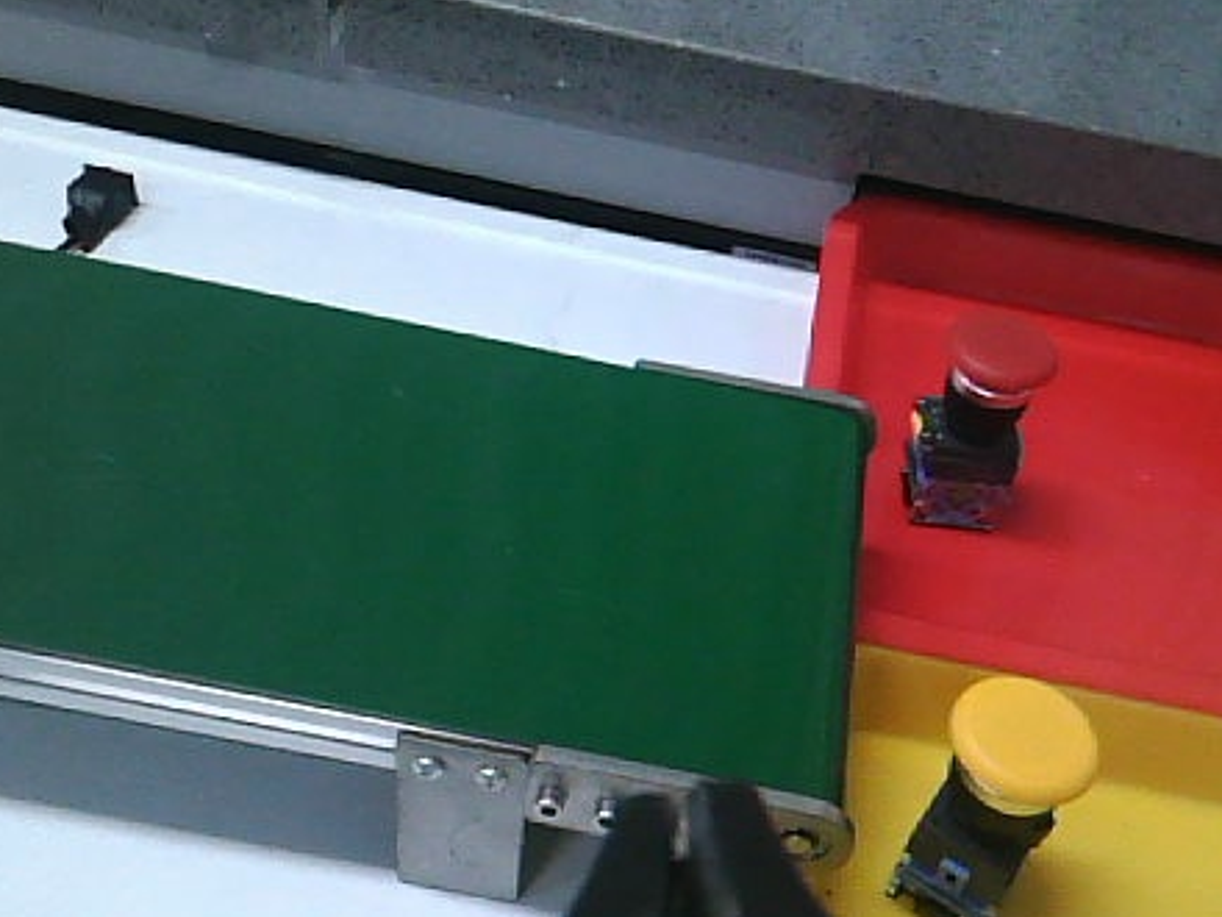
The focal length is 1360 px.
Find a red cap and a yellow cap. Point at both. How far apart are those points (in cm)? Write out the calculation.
Red cap: pixel (1003, 359), depth ≈ 45.4 cm
Yellow cap: pixel (1020, 737), depth ≈ 34.3 cm
Offset across the image ≈ 11.0 cm
Depth offset = 45.4 - 34.3 = 11.1 cm
Total distance = √(offset across the image² + depth offset²) = √(11.0² + 11.1²) = 15.6 cm
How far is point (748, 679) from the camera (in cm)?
35.5
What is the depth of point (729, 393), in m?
0.432
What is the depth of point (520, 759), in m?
0.332
